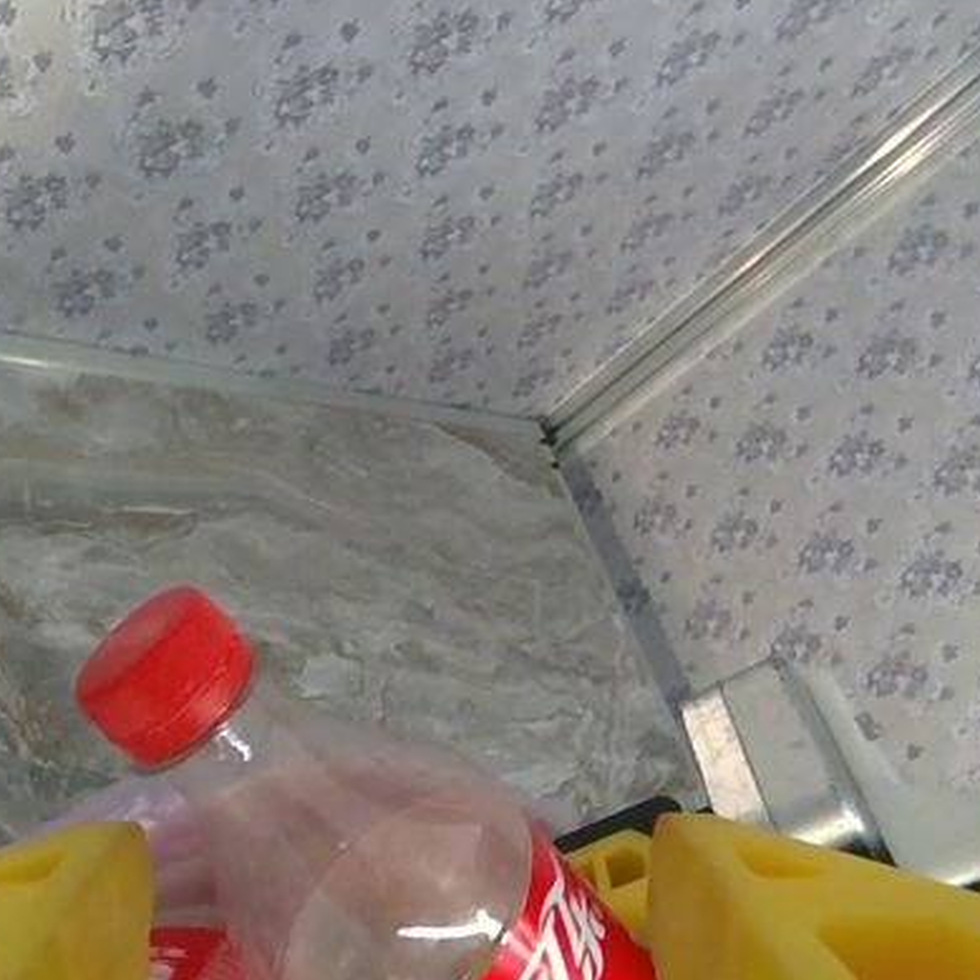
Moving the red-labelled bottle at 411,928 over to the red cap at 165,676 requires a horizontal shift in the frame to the left.
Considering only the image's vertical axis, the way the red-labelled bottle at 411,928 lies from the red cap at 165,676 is down.
